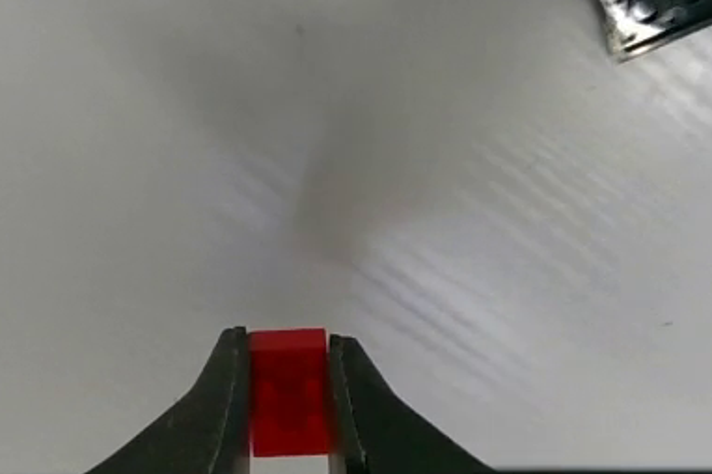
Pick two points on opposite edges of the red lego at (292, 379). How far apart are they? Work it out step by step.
Actual size ≈ 2.5 cm
Edges: (292, 331), (292, 456)
Size in pixels = 456 - 331 = 125 px
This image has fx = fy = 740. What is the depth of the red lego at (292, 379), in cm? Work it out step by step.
Depth = focal length * actual size / size in pixels = 740 * 2.5 / 125 = 14.8 cm
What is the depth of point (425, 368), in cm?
18.6
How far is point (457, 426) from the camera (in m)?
0.192
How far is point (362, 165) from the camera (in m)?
0.164
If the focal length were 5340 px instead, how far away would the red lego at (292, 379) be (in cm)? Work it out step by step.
Depth = focal length * actual size / size in pixels = 5340 * 2.5 / 125 = 106.8 cm
